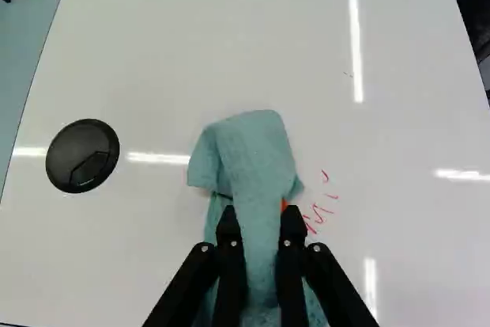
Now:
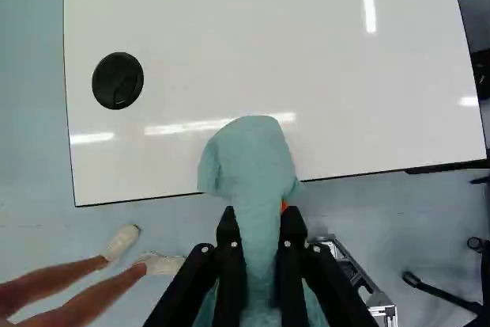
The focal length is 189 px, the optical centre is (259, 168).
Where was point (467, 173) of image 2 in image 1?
hidden
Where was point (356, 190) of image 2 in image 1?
hidden
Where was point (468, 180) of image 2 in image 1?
hidden
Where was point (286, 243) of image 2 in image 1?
on the gripper
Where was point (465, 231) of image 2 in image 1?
hidden
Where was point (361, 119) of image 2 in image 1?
[398, 268]
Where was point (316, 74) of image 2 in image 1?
[343, 197]
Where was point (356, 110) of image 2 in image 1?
[391, 254]
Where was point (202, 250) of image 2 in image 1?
on the gripper
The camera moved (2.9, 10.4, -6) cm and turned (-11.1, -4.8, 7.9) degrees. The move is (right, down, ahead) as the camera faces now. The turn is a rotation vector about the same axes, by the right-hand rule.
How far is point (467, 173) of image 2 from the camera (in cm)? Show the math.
In image 1: hidden, so can't triangulate
Depth ≈ 95.5 cm
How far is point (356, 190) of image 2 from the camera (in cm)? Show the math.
In image 1: hidden, so can't triangulate
Depth ≈ 101.1 cm
